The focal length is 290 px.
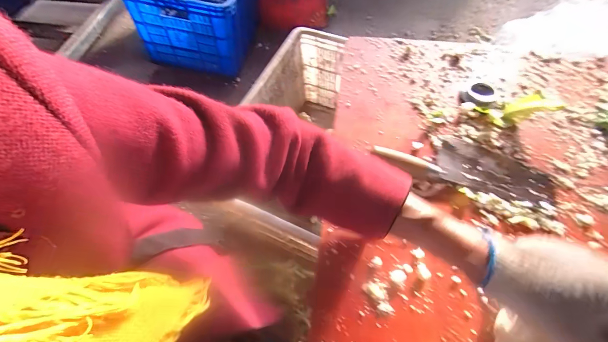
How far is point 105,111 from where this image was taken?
6.52 inches

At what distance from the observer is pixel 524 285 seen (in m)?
0.22

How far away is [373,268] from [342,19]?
1.16 m

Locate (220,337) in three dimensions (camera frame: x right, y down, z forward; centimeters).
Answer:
(-9.7, 19.3, 33.1)

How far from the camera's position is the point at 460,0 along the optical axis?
3.850ft

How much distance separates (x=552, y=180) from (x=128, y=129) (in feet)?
1.73

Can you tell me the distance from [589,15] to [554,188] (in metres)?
0.81

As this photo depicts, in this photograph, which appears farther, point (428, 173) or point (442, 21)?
point (442, 21)

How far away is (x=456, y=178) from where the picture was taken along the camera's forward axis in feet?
1.35

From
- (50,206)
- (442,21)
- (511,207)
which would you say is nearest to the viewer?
(50,206)

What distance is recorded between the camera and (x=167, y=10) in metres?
0.85

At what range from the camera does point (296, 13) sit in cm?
104.9

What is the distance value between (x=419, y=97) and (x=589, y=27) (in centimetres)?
80.8

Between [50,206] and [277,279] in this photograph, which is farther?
[277,279]

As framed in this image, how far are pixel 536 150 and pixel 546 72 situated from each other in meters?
0.18

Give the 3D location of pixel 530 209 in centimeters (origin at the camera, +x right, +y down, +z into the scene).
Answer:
(30.9, 5.3, 39.1)

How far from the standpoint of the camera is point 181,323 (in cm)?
19.3

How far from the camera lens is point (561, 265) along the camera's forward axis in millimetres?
225

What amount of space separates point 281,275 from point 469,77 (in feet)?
1.91

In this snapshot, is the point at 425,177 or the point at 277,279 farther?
the point at 277,279

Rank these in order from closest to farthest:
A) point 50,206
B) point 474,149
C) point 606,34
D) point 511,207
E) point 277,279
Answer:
point 50,206 → point 511,207 → point 474,149 → point 277,279 → point 606,34

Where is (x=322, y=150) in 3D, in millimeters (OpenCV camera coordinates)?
(19, -21, 294)

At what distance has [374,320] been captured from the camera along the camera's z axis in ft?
1.10
